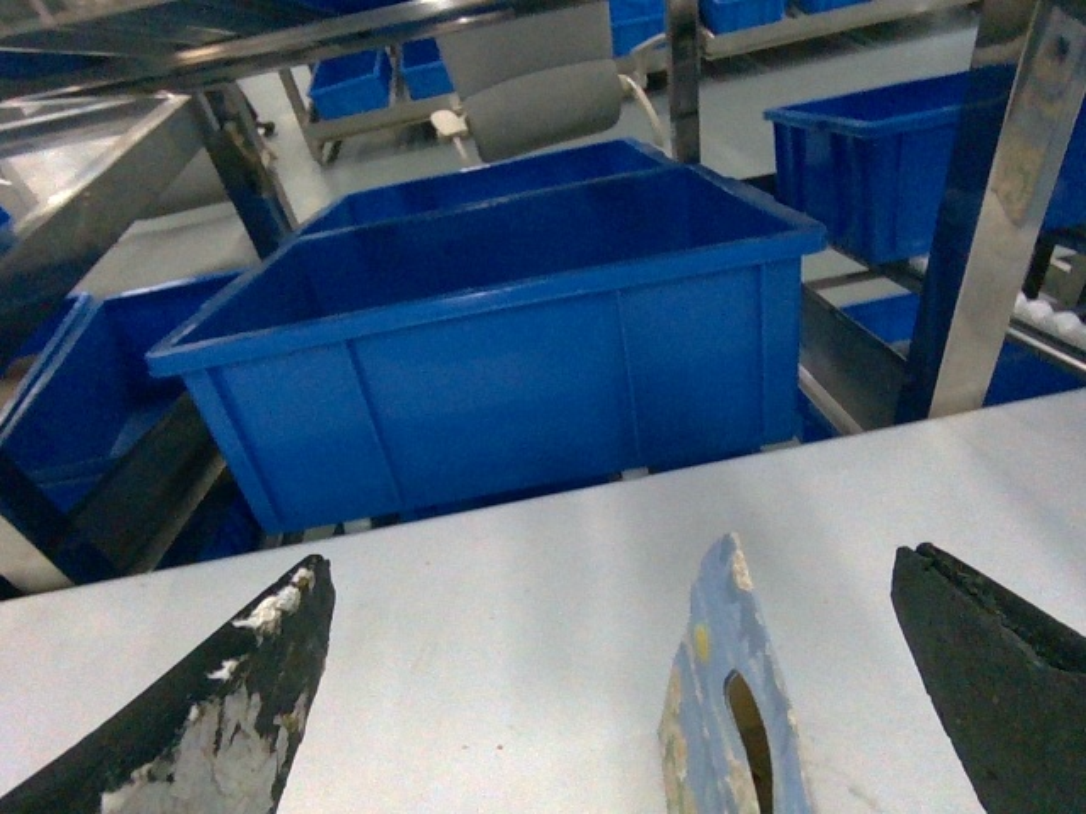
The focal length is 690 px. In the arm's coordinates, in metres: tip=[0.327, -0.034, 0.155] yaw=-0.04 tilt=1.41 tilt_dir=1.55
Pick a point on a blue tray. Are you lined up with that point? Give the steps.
Blue tray: pixel (589, 329)
Where the gripper would land if lowered straight down: below the picture
Error right in the picture ≈ -0.015 m
Error up in the picture ≈ 0.339 m
Picture right, in the arm's axes = (cos(yaw), sin(yaw)) = (cos(-0.04), sin(-0.04)) = (0.999, -0.040)
Picture up, in the arm's axes = (-sin(yaw), cos(yaw)) = (0.040, 0.999)
Move = error right × picture right + error up × picture up = -0.015 × (0.999, -0.040) + 0.339 × (0.040, 0.999) = (-0.001, 0.339) m
Target = tip + move = (0.327, -0.034) + (-0.001, 0.339) = (0.326, 0.305) m
Distance to move = √((-0.001)² + 0.339²) = 0.339 m
Lined up (within 0.02 m)? 0.339 ≥ 0.02, so no
